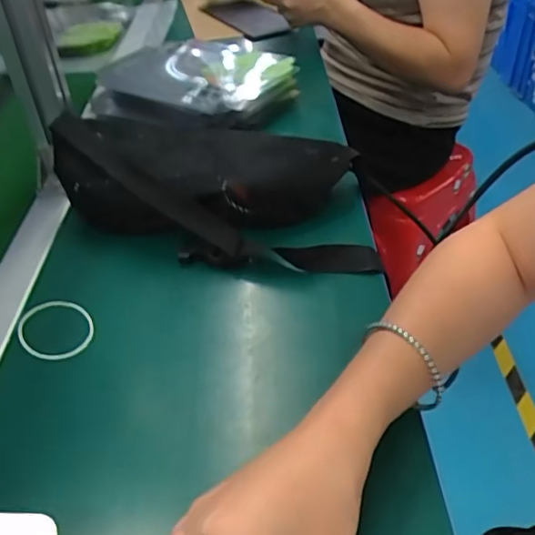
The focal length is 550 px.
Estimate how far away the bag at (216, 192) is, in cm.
51.2
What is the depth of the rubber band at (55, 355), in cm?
42.7
